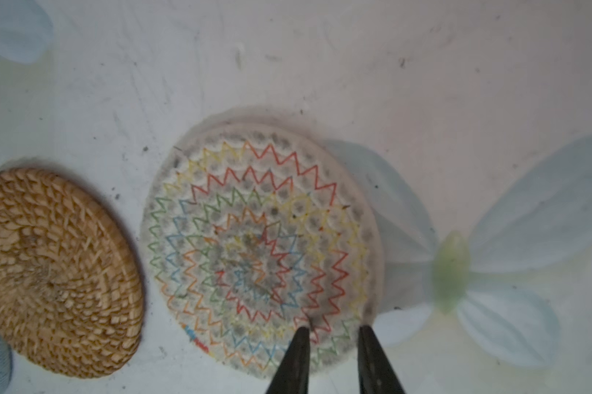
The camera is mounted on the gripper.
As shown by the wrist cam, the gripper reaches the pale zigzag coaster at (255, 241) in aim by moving up.
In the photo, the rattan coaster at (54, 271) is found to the left of the gripper.
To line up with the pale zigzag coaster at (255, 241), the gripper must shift left.
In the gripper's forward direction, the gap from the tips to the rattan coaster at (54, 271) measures 3.5 centimetres.
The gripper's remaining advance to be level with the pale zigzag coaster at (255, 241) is 2.2 centimetres.
